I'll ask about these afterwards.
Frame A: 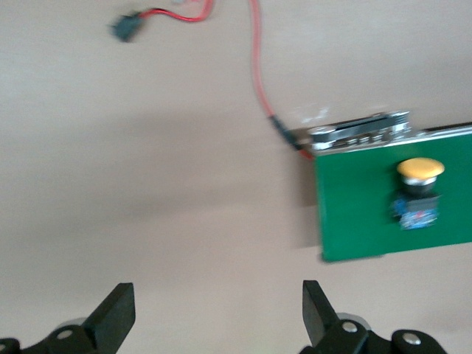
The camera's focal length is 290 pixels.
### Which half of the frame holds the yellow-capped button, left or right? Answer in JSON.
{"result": "right"}

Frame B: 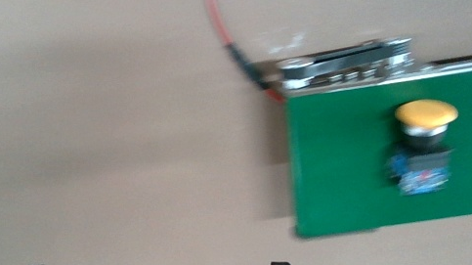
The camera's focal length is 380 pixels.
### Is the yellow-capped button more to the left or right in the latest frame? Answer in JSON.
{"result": "right"}

